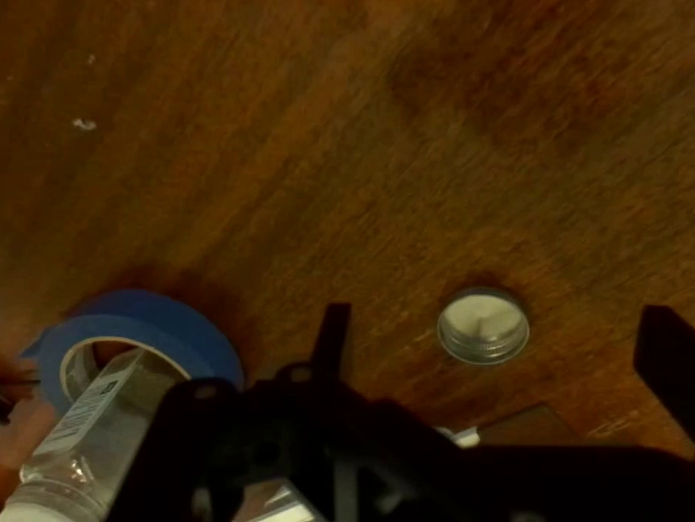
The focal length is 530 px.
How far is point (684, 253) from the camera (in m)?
0.232
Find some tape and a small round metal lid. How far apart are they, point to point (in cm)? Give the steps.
Tape: at (164, 323), depth ≈ 27.4 cm
Small round metal lid: at (482, 326), depth ≈ 26.9 cm
Difference across the image ≈ 16.3 cm
Depth difference = 27.4 − 26.9 = 0.5 cm
Total distance = √(difference across the image² + depth difference²) = √(16.3² + 0.5²) = 16.3 cm
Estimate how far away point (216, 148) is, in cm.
23.7
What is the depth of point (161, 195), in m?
0.256
